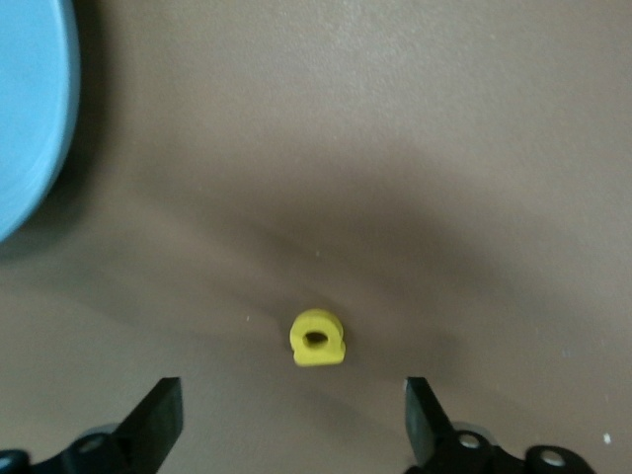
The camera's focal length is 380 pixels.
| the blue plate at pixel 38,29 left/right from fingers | Left 9.8 centimeters. |
